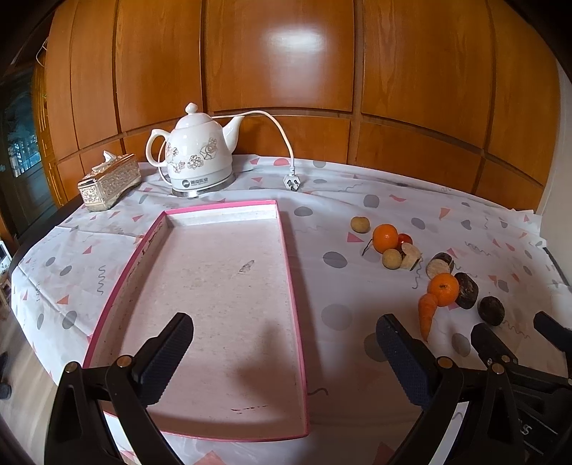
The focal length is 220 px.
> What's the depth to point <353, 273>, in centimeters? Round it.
25 cm.
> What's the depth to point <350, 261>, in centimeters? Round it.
27 cm.
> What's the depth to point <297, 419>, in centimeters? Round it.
12 cm.
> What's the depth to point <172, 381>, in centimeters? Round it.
14 cm.
